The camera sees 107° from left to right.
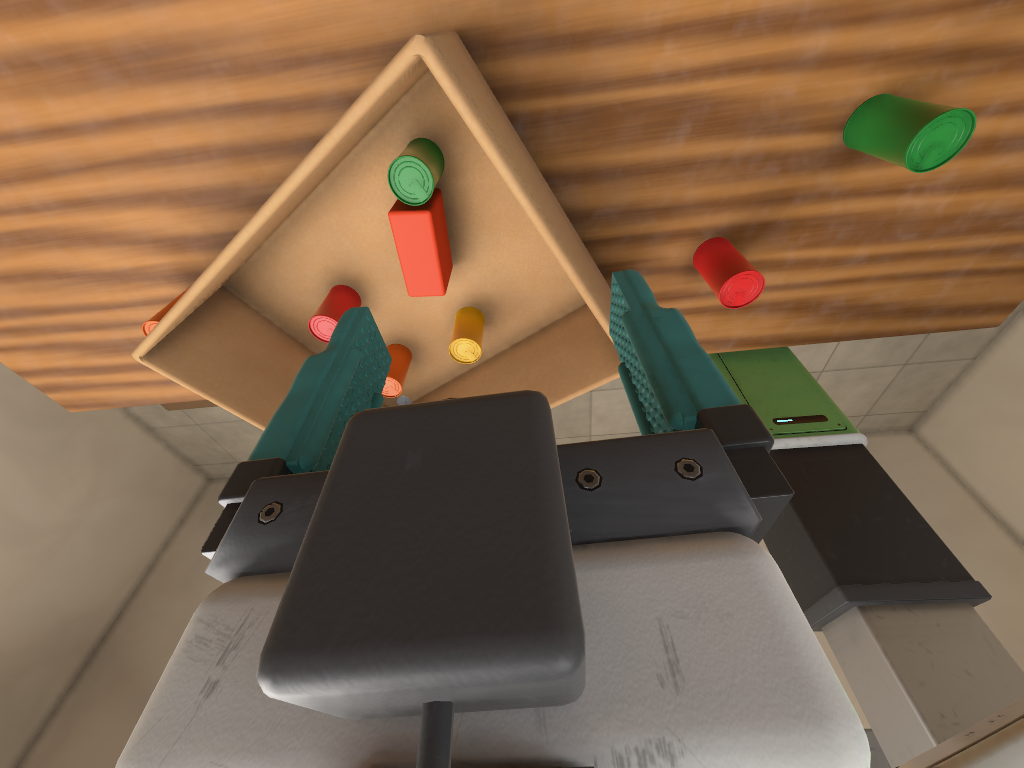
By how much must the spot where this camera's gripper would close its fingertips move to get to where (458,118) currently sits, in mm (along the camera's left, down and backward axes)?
(65, -333, -357)

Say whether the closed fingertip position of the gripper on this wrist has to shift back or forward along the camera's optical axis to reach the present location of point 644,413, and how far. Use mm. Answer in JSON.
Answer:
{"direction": "back", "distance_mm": 36}

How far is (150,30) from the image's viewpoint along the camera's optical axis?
1.515 ft

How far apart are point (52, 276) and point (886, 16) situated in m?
1.33

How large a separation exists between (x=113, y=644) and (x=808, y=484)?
287.6 cm

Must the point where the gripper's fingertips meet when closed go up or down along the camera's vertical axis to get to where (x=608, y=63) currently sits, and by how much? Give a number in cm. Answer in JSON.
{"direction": "up", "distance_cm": 37.9}

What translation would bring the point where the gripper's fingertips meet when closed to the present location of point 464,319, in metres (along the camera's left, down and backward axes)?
(0.078, -0.090, -0.530)

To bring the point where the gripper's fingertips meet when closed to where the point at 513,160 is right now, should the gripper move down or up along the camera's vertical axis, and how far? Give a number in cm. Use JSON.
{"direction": "up", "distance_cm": 21.1}

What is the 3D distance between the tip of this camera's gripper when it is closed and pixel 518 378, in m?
0.54

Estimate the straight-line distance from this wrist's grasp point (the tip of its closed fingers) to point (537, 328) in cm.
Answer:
60.1

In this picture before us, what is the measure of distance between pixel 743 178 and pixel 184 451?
9.718 ft

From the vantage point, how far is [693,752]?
4.2 centimetres

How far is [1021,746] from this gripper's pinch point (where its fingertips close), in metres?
0.35

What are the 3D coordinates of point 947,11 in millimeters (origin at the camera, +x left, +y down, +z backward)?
(-512, -438, -445)

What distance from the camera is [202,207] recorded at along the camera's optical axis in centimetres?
60.5

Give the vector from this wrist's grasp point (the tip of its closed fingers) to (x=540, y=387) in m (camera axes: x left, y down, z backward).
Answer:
(-0.056, 0.033, -0.480)

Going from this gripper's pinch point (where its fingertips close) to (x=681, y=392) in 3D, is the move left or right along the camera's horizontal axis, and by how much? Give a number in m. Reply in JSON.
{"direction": "right", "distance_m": 0.050}

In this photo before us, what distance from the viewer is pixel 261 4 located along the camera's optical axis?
445 mm

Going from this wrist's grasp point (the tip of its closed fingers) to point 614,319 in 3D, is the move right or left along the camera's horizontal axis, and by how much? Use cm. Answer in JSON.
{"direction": "right", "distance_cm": 4.7}

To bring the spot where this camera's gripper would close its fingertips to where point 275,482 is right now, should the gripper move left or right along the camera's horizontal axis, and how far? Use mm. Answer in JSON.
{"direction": "left", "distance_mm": 41}
